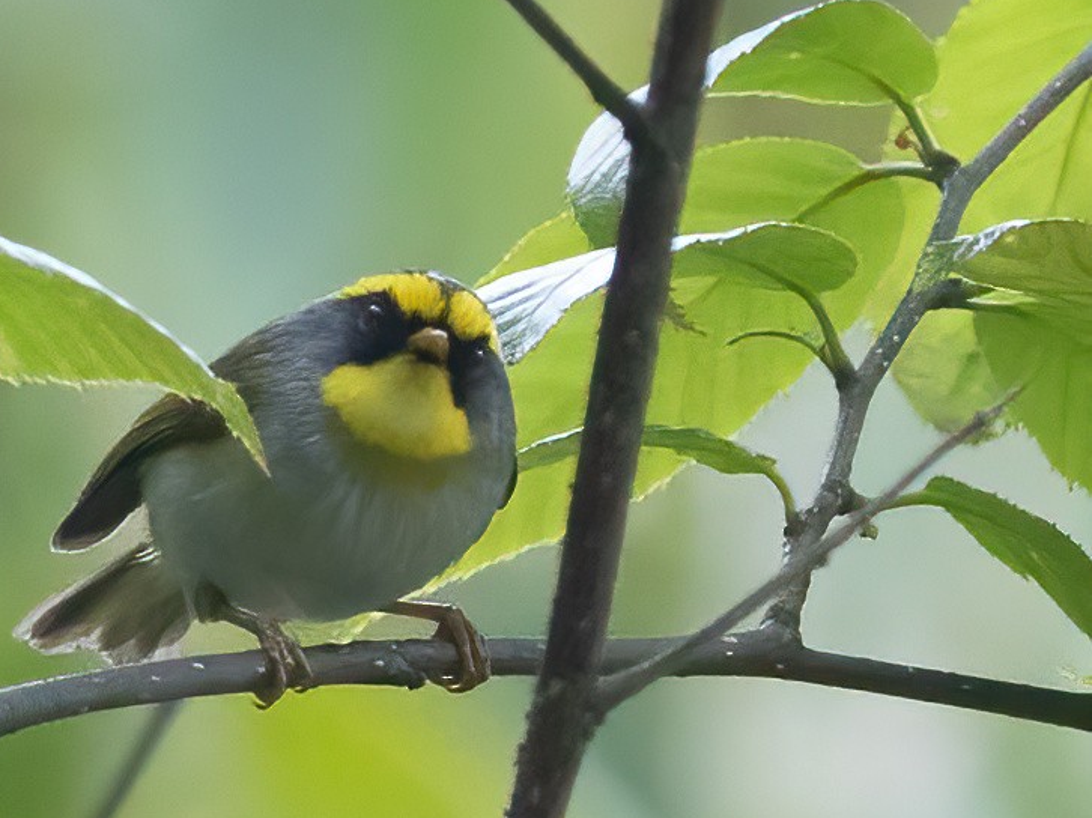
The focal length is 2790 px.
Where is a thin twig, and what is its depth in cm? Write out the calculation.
Position in the image: (788, 573)
Endpoints: (600, 711), (1010, 400)
Apparent span = √((1010 - 600)² + (711 - 400)²) = 515 px
Real span ≈ 8.5 cm
Distance from the camera = focal length · real span / apparent span = 2790 · 8.5 / 515 = 46.0 cm
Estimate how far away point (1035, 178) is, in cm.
56.0
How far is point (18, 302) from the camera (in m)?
0.42
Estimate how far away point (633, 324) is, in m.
0.42
